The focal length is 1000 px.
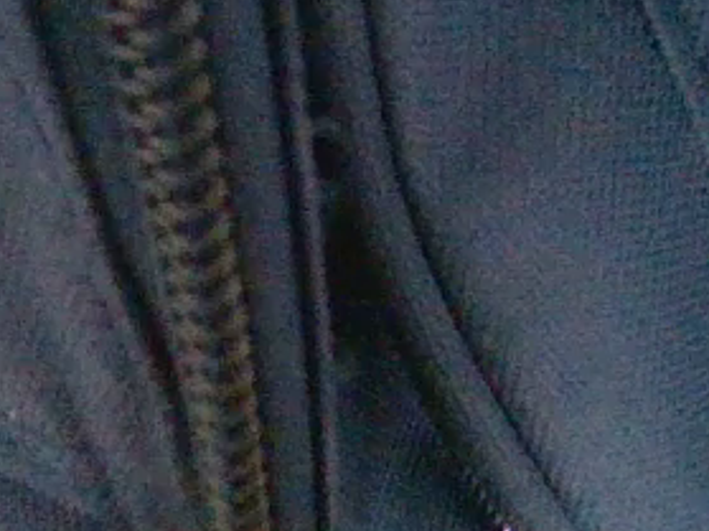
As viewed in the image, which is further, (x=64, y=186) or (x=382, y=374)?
(x=382, y=374)

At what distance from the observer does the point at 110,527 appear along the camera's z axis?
0.278 ft

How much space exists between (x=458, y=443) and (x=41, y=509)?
1.84 inches

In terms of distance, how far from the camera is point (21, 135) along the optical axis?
0.074m

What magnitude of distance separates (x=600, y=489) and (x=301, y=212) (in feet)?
0.218

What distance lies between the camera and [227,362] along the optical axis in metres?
0.068

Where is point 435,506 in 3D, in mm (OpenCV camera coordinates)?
(9, 28, 116)

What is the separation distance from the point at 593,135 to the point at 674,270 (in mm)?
20

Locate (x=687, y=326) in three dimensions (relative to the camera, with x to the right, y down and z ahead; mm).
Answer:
(39, 7, 123)

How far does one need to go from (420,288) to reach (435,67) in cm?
2.3

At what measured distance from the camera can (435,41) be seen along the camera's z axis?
101 mm

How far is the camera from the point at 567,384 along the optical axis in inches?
4.57

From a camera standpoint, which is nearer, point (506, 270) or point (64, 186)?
point (64, 186)

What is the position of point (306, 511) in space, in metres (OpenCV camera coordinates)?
(-0.004, 0.018, 0.072)

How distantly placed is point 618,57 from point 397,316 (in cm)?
3.8

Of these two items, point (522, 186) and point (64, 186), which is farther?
point (522, 186)

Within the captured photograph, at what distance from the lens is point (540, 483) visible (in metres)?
0.116

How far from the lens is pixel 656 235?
0.118 meters

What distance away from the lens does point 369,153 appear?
0.099 m

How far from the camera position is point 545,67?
0.358 feet

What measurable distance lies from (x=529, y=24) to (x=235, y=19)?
0.050 m
